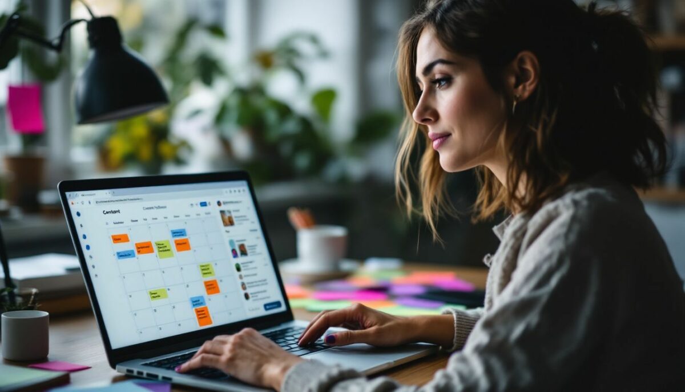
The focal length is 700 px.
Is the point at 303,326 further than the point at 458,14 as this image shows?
Yes

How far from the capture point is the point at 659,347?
84 cm

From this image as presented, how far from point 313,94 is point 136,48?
32.5 inches

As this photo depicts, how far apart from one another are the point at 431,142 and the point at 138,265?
551 millimetres

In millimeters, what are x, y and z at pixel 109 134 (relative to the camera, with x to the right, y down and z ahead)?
(-796, -211, 2377)

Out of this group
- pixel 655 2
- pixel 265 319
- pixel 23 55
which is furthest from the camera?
pixel 655 2

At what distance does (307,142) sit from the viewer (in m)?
2.88

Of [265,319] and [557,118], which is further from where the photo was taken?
[265,319]

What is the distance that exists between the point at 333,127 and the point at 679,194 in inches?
58.2

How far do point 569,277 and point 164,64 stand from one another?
6.90 feet

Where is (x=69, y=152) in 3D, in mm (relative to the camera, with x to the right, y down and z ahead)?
(-915, -145, 2338)

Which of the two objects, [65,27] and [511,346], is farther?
[65,27]

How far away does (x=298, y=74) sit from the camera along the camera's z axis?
9.30ft

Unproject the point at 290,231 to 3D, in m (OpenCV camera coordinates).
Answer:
(-0.22, 0.15, 2.98)

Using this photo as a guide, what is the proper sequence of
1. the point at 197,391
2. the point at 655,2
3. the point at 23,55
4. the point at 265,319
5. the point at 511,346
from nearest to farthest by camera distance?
the point at 511,346 < the point at 197,391 < the point at 265,319 < the point at 23,55 < the point at 655,2

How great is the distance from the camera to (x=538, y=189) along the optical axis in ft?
2.85

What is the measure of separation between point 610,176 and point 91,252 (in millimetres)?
705

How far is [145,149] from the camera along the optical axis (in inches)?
89.0

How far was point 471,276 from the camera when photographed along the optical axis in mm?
1735

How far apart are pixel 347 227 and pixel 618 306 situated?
96.3 inches

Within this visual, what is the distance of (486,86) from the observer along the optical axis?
94 cm

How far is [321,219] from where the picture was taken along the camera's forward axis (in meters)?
3.17

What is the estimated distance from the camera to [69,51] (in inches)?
87.5
